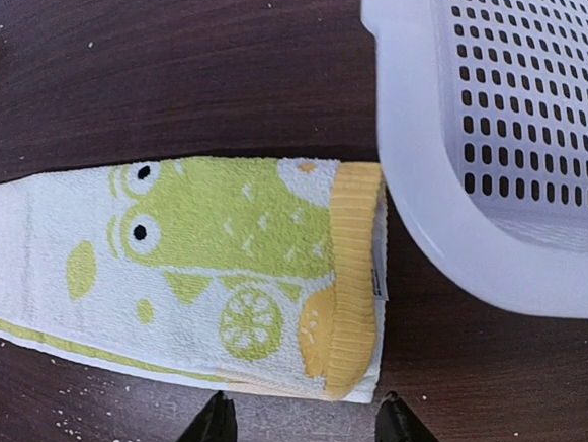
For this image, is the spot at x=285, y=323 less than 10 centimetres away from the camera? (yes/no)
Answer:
no
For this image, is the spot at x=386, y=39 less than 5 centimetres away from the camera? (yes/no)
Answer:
no
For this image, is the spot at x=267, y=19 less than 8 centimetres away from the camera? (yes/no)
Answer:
no
